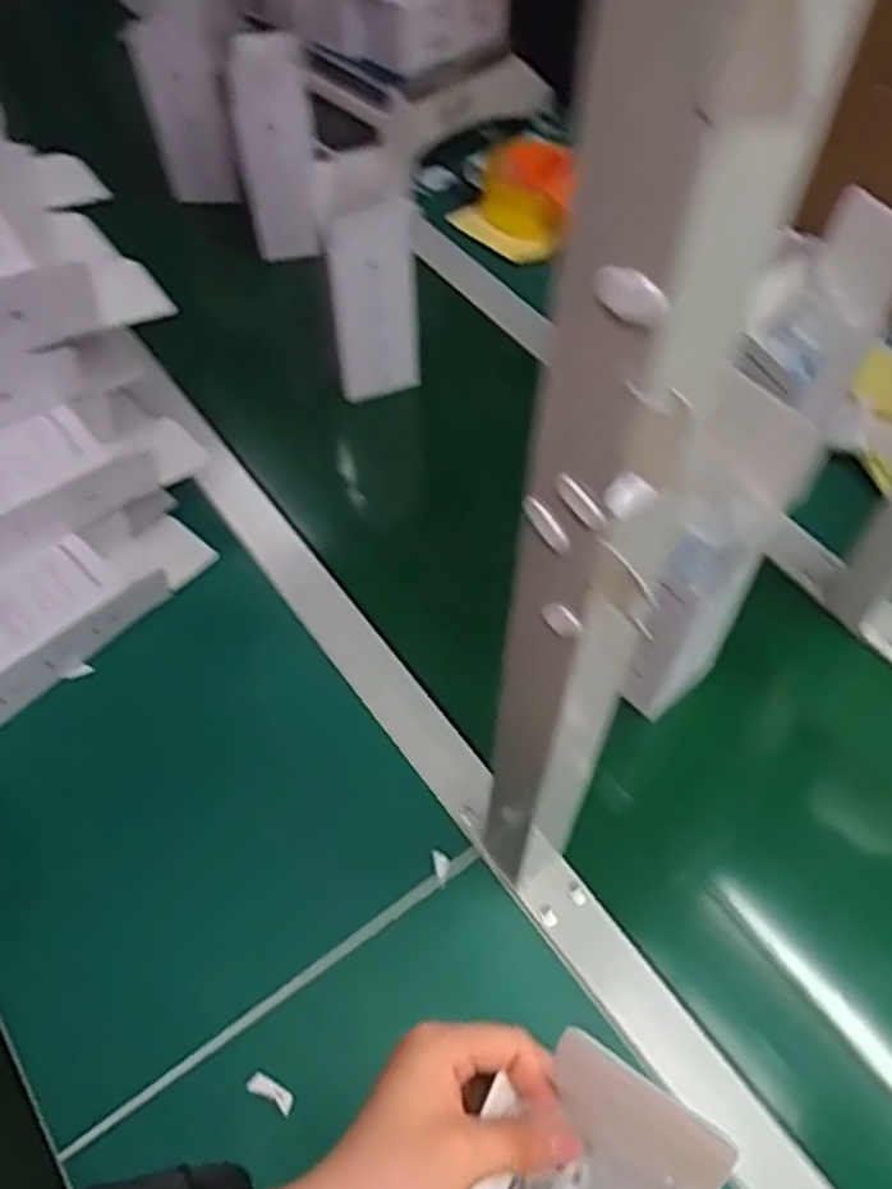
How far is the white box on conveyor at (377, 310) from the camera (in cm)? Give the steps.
Endpoints: (367, 208), (378, 396)
Real size ≈ 16.5 cm
Apparent size = √((378 − 367)² + (396 − 208)²) = 188 px
Focal length ≈ 890 px
Depth = focal length × real size ÷ apparent size = 890 × 16.5 ÷ 188 = 78.1 cm
